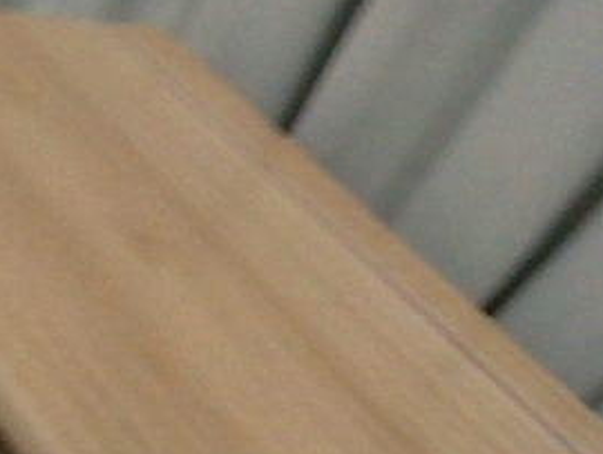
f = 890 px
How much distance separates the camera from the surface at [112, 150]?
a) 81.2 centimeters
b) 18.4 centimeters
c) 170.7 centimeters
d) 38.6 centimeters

d

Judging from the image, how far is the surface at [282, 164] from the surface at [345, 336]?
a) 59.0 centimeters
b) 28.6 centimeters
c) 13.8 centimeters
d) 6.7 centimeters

c

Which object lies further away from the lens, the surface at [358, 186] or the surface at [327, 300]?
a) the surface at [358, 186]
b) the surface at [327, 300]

a

